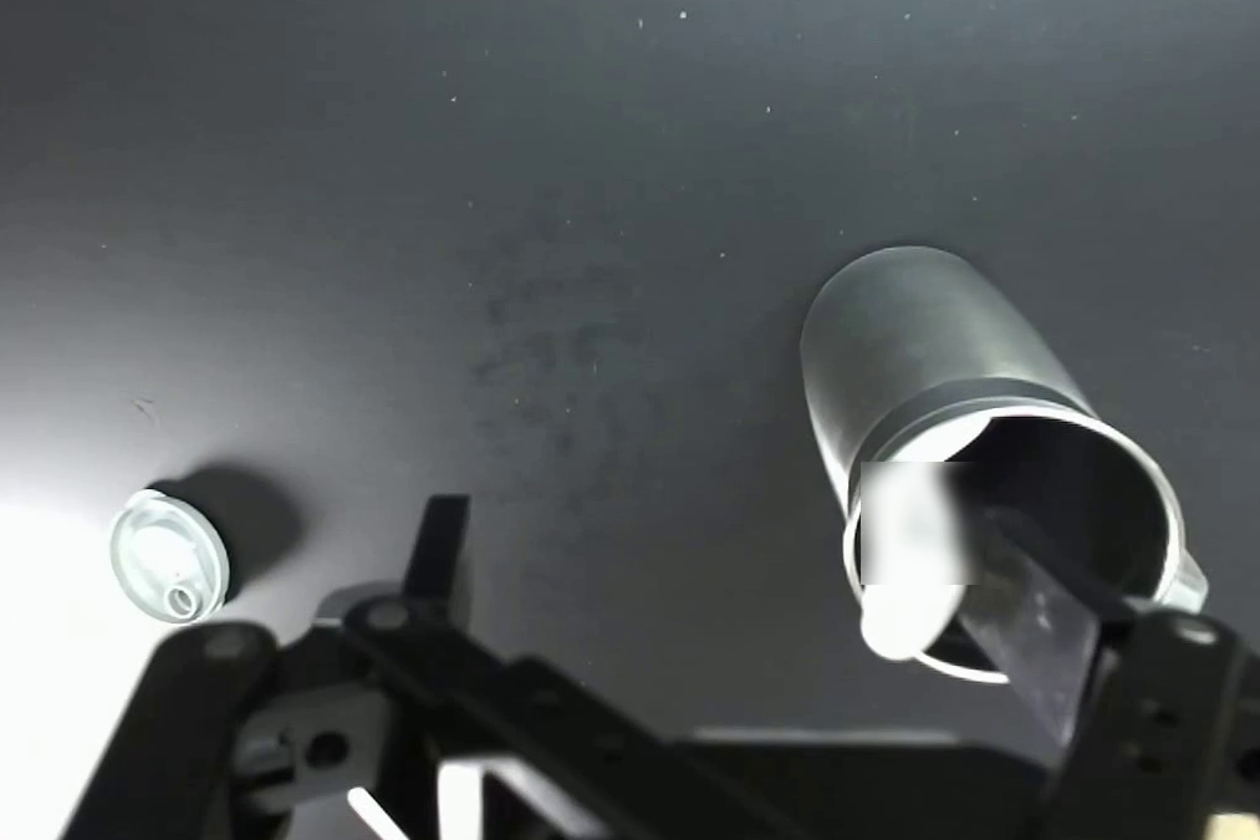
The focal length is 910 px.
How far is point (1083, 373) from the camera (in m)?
0.453
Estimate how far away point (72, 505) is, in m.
0.622
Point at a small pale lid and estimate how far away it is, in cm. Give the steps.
Pixel: (166, 549)
Endpoints: (114, 522), (224, 598)
Apparent size = √((224 - 114)² + (598 - 522)²) = 134 px
Real size ≈ 9.0 cm
Depth = focal length × real size / apparent size = 910 × 9.0 / 134 = 61.1 cm
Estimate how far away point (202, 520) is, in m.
0.589
